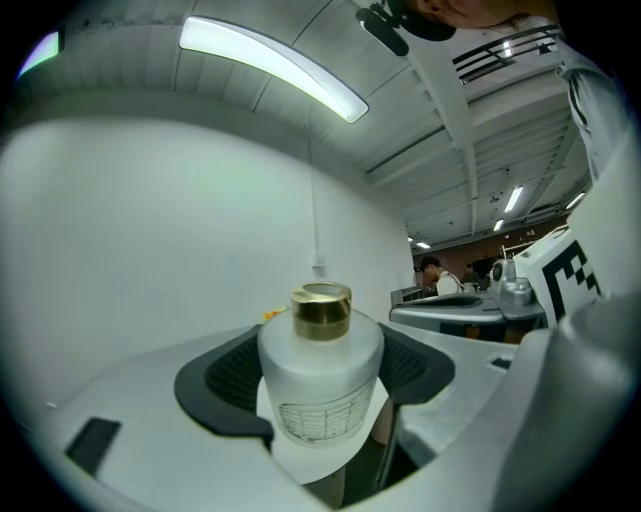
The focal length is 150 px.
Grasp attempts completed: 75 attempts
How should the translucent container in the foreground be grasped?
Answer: It should be gripped gently but securely around its body and kept upright.
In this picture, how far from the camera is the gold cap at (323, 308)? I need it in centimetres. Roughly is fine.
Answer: 6 cm.
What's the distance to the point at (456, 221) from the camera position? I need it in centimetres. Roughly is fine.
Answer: 390 cm.
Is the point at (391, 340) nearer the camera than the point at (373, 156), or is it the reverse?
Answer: The point at (391, 340).
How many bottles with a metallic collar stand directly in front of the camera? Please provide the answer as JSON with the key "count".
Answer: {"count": 1}
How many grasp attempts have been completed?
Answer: A total of 75 grasp attempts have been completed.
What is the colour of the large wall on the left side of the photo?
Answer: White
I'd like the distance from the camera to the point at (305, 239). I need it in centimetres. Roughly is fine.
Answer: 101 cm.
